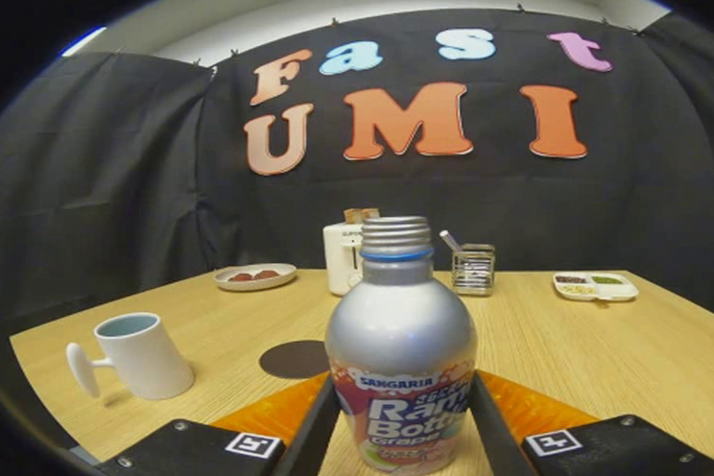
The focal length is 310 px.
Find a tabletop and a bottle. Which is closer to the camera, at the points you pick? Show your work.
Tabletop: at (636, 361), depth ~ 24.5 cm
Bottle: at (401, 351), depth ~ 10.6 cm
Comparison: 10.6 < 24.5
Closer to the camera: bottle
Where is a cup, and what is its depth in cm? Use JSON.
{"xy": [142, 356], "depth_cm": 19.1}
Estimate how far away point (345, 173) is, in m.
0.901
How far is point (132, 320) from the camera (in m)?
0.233
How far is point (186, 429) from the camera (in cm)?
7.2
